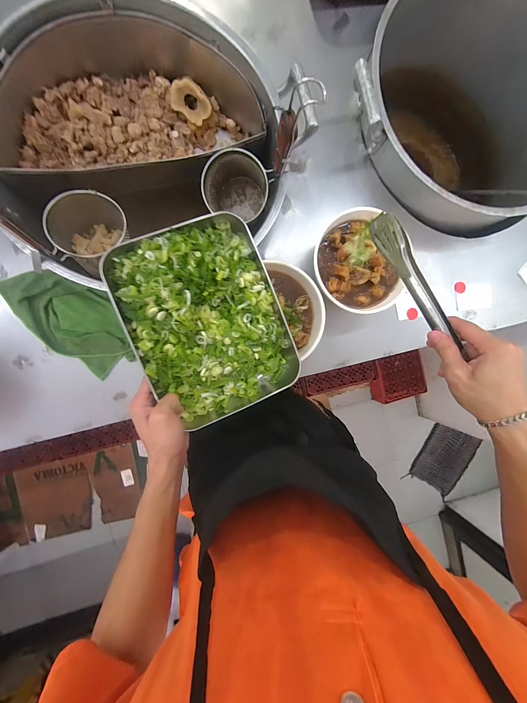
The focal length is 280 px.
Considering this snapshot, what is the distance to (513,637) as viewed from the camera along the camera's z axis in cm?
18.0

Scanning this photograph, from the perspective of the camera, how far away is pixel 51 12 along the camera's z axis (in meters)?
0.422

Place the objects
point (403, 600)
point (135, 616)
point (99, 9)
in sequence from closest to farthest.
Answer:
point (403, 600) < point (135, 616) < point (99, 9)

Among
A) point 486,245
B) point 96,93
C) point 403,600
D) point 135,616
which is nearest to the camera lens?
point 403,600

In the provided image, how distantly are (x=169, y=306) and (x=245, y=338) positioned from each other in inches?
4.18

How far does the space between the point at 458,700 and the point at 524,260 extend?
772 mm

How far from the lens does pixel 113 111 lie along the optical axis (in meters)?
0.534

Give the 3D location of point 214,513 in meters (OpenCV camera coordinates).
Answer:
(-0.054, 0.179, 0.307)

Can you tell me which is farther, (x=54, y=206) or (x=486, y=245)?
(x=486, y=245)

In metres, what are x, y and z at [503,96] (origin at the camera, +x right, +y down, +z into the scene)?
(0.576, -0.612, 0.667)

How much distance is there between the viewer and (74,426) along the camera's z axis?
0.498m

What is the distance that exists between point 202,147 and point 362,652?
0.755 metres

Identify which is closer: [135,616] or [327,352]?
[135,616]

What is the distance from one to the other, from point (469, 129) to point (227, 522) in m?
1.079

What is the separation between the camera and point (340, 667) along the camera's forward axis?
0.499ft

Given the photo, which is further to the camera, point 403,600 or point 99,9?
point 99,9

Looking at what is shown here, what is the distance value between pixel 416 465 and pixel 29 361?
1922mm

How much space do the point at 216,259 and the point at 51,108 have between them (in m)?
0.450

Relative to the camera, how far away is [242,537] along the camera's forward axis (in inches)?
10.68

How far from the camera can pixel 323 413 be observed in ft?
2.377

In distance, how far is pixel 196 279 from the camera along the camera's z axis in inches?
14.09

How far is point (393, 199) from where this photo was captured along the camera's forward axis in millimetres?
566

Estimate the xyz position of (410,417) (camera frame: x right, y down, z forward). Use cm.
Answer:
(87.4, 38.8, 164.5)
